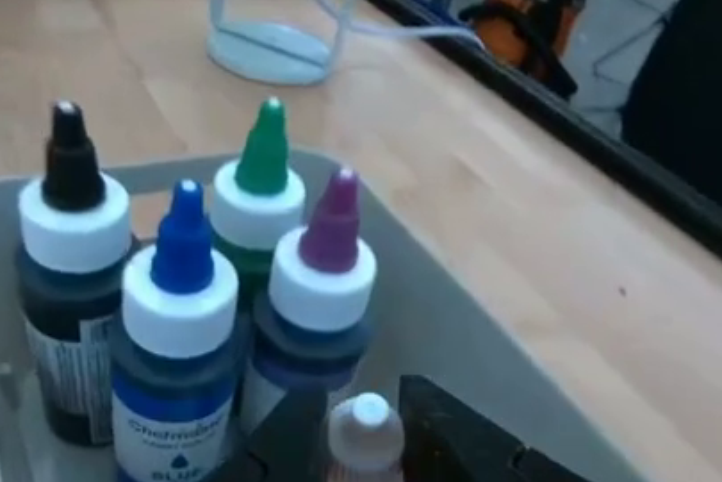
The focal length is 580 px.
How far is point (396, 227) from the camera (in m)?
0.197
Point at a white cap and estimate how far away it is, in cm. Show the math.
Location: (75, 241)
Opposite edges: (22, 228), (129, 222)
Size in the image = √((129 − 22)² + (228 − 222)²) = 107 px
Real size ≈ 2.5 cm
Depth = focal length × real size / size in the image = 580 × 2.5 / 107 = 13.6 cm
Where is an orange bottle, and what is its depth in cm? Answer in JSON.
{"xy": [364, 423], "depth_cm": 9.2}
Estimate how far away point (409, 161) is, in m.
0.398
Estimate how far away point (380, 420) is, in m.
0.093
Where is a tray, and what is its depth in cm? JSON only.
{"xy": [439, 340], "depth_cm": 18.6}
